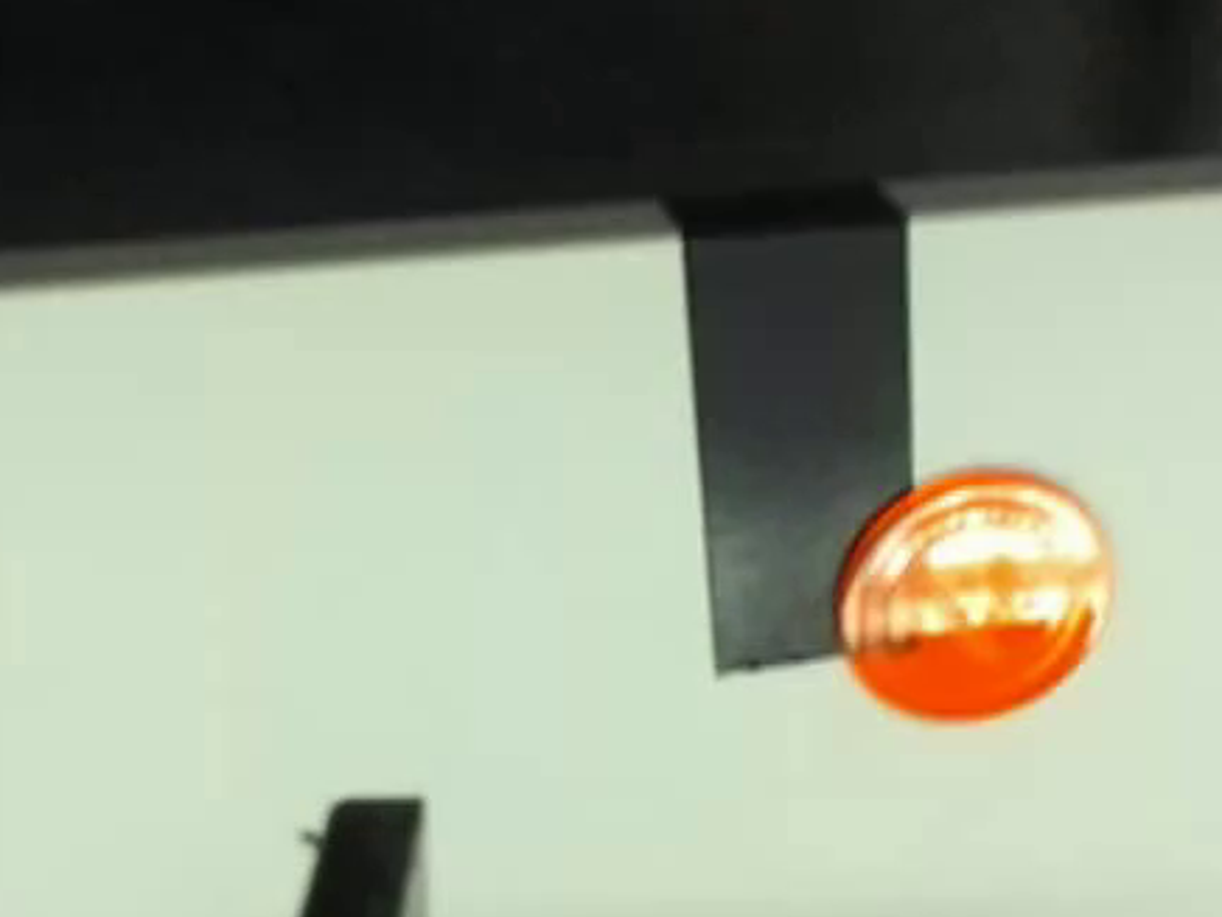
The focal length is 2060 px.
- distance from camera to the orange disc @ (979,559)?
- Roughly 49 cm.
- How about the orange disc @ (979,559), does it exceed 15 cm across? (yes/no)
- No.
